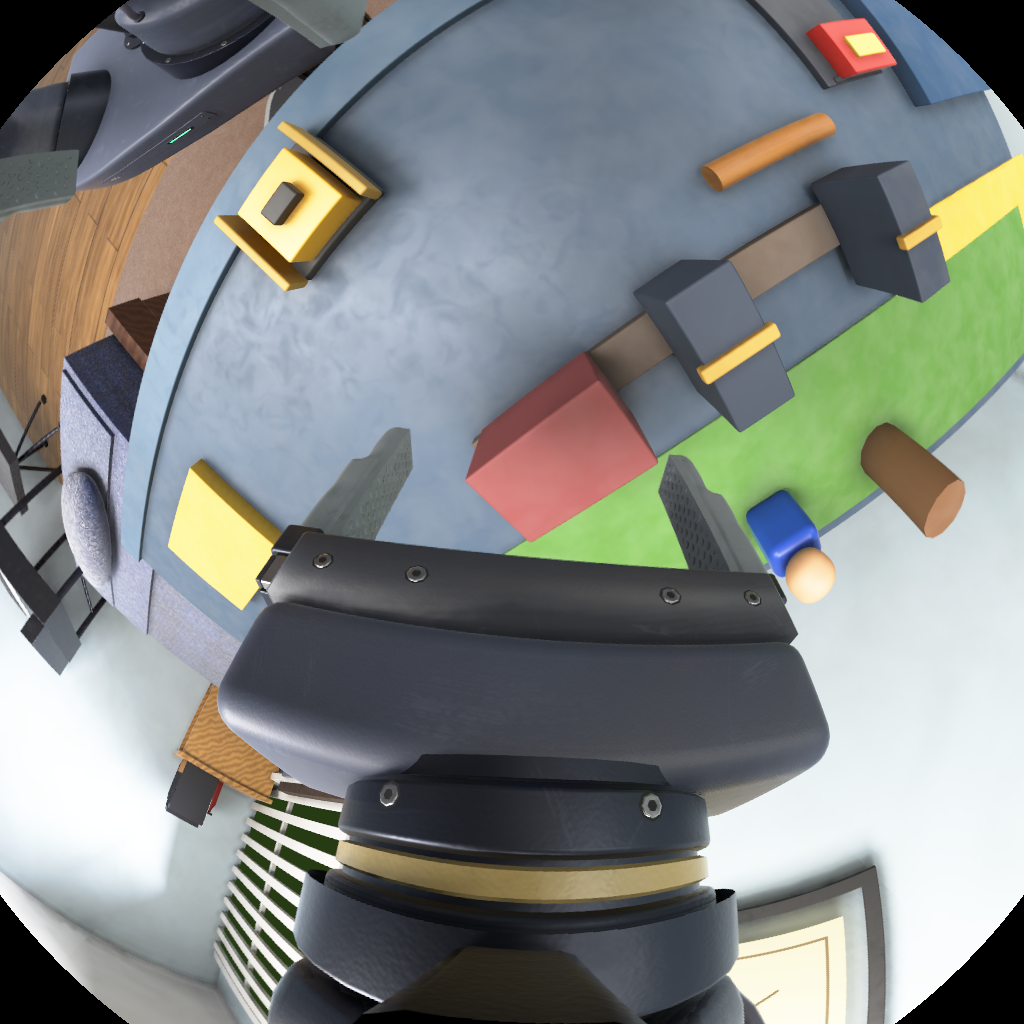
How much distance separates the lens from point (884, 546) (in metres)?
0.619

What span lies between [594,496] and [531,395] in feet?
0.310

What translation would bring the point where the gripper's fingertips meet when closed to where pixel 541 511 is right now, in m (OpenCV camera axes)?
(0.009, 0.022, 0.104)

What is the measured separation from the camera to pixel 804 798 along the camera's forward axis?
43.7 cm

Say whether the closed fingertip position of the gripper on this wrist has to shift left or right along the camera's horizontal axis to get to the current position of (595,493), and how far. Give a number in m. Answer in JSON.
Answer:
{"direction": "right", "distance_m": 0.044}

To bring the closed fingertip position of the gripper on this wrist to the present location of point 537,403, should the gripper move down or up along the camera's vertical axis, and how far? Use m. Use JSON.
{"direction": "up", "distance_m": 0.053}

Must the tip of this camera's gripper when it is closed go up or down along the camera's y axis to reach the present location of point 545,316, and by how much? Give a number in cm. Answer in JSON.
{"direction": "up", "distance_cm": 13.2}

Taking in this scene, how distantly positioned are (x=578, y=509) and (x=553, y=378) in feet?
0.332

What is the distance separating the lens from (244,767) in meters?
1.537

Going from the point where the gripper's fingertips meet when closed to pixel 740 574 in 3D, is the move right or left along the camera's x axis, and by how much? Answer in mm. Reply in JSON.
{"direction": "right", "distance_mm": 41}

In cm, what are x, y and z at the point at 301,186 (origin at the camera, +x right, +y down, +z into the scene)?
(-15.0, -23.1, 17.5)

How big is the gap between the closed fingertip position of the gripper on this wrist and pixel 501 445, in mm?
93

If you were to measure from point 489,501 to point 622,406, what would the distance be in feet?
0.362

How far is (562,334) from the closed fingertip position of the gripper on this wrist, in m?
0.174

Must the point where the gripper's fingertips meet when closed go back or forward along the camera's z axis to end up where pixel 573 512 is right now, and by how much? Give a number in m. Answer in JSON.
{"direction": "forward", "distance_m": 0.102}

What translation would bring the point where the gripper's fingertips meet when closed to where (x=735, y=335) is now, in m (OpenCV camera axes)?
(0.118, -0.080, 0.020)

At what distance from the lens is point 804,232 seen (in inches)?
7.41

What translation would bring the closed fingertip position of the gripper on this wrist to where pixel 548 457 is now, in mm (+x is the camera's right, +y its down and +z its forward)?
(11, -12, 79)

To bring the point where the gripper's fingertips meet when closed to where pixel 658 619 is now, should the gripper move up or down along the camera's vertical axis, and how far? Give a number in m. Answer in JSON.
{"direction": "down", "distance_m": 0.043}

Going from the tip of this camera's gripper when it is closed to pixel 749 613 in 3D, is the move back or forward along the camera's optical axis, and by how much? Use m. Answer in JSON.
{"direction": "back", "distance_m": 0.094}
